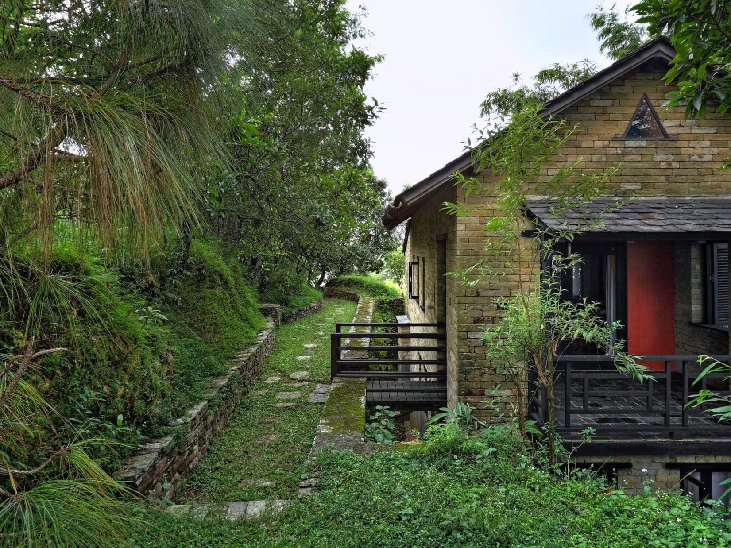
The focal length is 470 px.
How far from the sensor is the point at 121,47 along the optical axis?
6.88 ft

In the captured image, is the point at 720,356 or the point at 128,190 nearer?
the point at 128,190

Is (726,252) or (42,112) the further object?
(726,252)

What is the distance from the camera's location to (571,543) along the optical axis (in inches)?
123

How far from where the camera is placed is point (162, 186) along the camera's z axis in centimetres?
178

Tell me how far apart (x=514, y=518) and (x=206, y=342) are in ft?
18.8

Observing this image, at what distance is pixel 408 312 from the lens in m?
15.8

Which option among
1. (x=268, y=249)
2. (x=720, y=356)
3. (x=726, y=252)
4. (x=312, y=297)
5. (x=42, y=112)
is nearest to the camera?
(x=42, y=112)

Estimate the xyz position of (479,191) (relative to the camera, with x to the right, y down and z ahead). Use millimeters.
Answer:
(1466, -1071, 5874)

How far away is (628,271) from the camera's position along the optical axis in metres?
8.05

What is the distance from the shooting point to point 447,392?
7261 mm

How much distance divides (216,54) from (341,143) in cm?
889

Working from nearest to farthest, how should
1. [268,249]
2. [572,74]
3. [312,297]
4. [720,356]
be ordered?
[720,356], [268,249], [572,74], [312,297]

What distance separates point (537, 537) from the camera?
3213 millimetres

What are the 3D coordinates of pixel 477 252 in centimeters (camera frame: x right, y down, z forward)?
(146, -29, 606)

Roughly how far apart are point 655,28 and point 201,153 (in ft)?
10.6

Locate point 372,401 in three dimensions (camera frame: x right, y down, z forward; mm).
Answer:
(126, 1956, 7505)

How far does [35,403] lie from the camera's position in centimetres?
170

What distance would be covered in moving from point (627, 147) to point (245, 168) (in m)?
5.41

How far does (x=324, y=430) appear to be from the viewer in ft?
19.1

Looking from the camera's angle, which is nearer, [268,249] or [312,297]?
[268,249]

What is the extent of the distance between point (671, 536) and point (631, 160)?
4764 millimetres

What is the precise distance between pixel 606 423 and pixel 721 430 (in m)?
1.17
